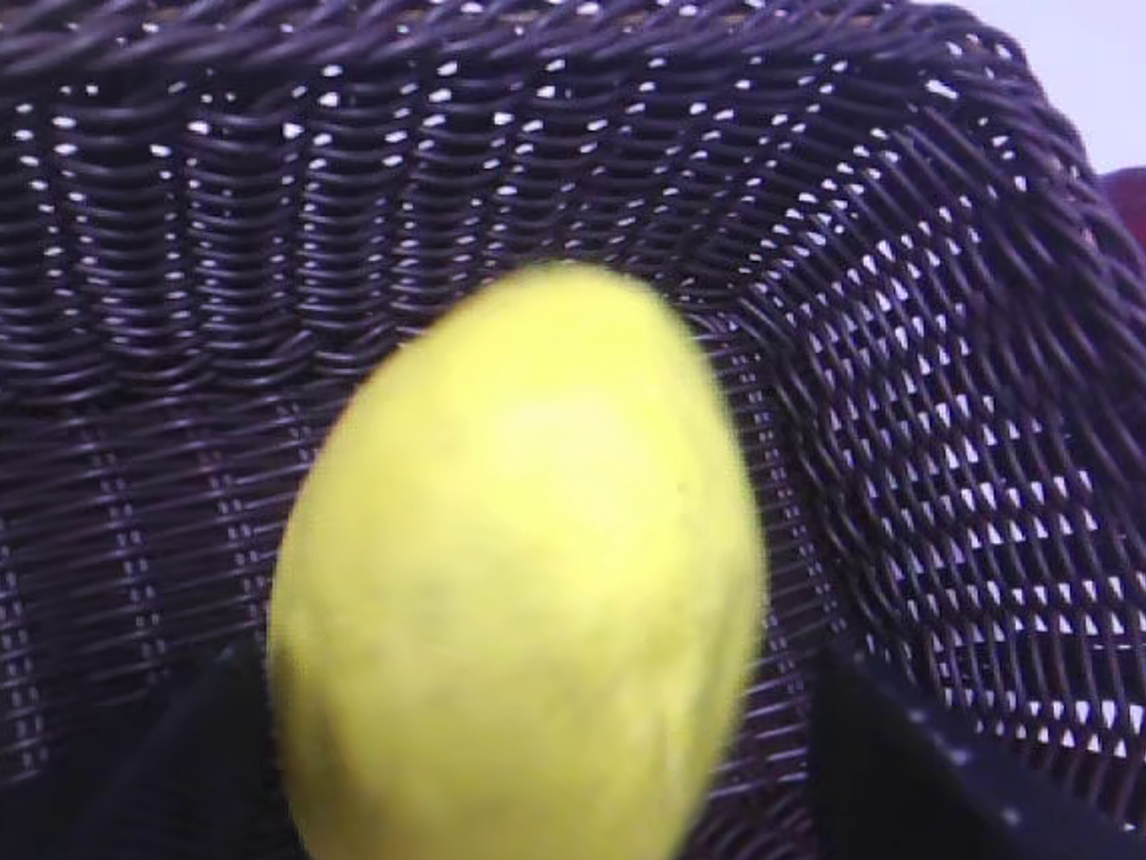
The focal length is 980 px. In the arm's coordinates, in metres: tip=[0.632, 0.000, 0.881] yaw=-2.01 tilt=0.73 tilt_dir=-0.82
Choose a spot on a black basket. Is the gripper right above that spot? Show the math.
Black basket: at (131, 325)
Spot straight below the gripper: (535, 708)
Offset right in the picture ≈ -0.060 m
Offset up in the picture ≈ 0.085 m
Picture right, in the arm's axes = (cos(yaw), sin(yaw)) = (cos(-2.01), sin(-2.01)) = (-0.425, -0.905)
Picture up, in the arm's axes = (-sin(yaw), cos(yaw)) = (0.905, -0.425)
Move = offset right × picture right + offset up × picture up = -0.060 × (-0.425, -0.905) + 0.085 × (0.905, -0.425) = (0.102, 0.018) m
New position = tip + move = (0.632, 0.000) + (0.102, 0.018) = (0.734, 0.018) m
Length of the move = √(0.102² + 0.018²) = 0.104 m
Lined up (within 0.02 m)? 0.104 ≥ 0.02, so no
